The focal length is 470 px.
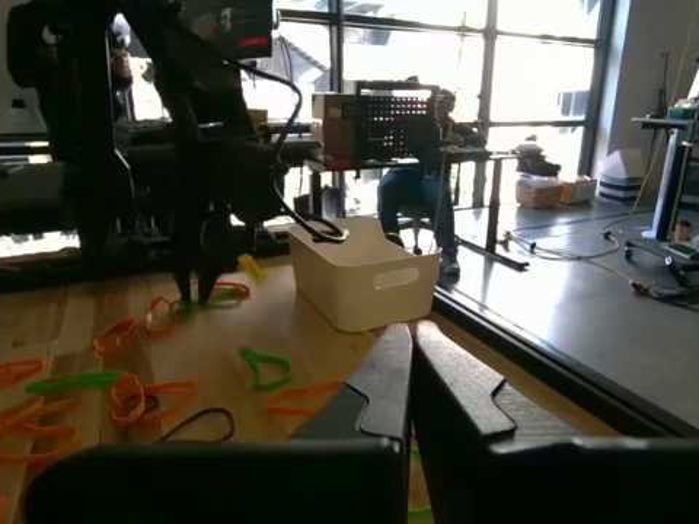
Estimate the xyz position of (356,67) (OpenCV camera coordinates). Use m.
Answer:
(0.050, -1.385, 3.363)

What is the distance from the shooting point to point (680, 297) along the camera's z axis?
8.749ft

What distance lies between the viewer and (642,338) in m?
2.25

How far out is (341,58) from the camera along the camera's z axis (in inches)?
125.88

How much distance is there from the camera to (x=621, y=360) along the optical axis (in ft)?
6.73

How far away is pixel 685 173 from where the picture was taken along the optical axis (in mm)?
3271

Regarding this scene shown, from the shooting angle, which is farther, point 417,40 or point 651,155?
point 651,155

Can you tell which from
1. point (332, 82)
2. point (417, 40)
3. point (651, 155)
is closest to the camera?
point (332, 82)

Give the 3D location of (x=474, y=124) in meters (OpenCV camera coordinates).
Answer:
(0.777, -0.856, 2.905)

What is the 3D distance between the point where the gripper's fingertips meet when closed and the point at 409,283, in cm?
42.3

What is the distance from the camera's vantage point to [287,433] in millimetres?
365

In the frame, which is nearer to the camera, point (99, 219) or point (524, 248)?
point (99, 219)

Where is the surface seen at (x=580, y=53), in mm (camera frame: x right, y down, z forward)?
(2160, -1955, 4297)

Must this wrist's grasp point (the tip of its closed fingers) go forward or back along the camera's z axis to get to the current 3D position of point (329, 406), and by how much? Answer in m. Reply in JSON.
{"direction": "back", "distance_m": 0.042}

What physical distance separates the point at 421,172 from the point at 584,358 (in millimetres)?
1306

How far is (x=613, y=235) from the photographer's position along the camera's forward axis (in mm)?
3752

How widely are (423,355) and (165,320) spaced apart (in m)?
0.52

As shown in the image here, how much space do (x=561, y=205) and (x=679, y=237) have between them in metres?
1.49

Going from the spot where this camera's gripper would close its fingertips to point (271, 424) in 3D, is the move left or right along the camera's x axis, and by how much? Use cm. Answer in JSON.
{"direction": "left", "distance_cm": 7.7}

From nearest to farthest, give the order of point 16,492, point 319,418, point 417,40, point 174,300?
point 319,418, point 16,492, point 174,300, point 417,40

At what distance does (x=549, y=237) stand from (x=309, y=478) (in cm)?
408.2

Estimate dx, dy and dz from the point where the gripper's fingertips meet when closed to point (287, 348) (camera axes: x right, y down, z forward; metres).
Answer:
(-0.079, 0.071, 0.384)

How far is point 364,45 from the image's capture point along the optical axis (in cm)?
334.7

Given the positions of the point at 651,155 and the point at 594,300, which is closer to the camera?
the point at 594,300

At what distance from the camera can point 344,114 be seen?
241.5 centimetres

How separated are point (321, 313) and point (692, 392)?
1.93m

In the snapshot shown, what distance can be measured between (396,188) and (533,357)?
2.36 metres
